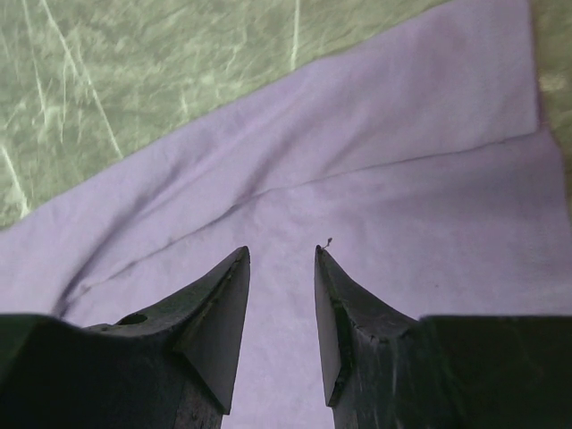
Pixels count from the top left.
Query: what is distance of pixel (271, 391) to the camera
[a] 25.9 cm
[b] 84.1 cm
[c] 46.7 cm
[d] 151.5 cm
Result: a
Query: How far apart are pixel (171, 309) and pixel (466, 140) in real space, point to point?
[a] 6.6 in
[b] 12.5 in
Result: a
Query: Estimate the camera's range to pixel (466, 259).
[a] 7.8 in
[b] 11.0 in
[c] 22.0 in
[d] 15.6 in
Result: a
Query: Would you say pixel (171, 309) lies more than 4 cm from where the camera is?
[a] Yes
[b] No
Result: a
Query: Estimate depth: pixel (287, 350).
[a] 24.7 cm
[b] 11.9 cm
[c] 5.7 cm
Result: a
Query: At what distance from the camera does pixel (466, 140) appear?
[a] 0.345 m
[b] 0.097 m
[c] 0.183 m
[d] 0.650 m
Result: c
